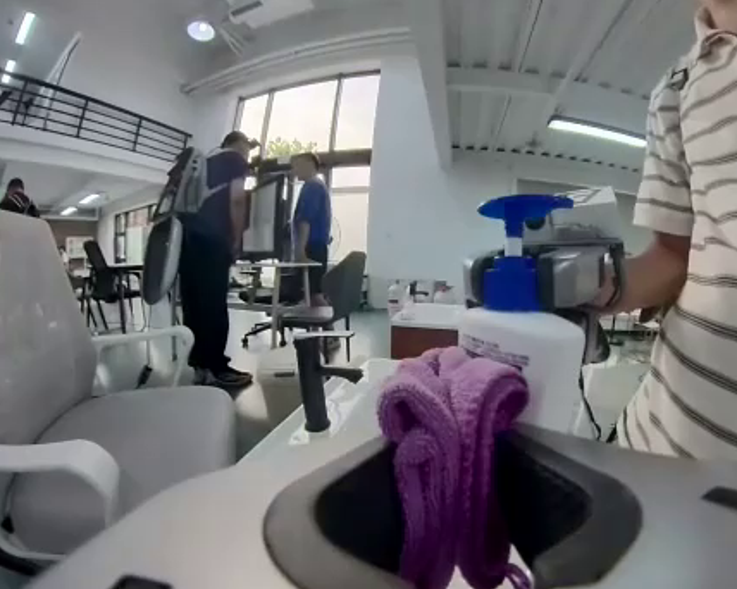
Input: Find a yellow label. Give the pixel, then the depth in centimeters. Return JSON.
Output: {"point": null, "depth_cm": null}
Input: Tell me how far into the scene the spot at (262, 340) sits, measured from the camera. Use centimeters. Return JSON.
Output: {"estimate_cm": 255}
Input: What distance is the bunched purple cloth from the camera at (centimeters)? Return JSON.
Output: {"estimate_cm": 7}
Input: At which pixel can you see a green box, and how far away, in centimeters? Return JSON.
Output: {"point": null, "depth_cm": null}
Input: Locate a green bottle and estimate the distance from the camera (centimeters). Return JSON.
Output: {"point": null, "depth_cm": null}
Input: Does the spot at (460, 505) sit beyond the 16cm mark from the camera? Return JSON.
Output: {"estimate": false}
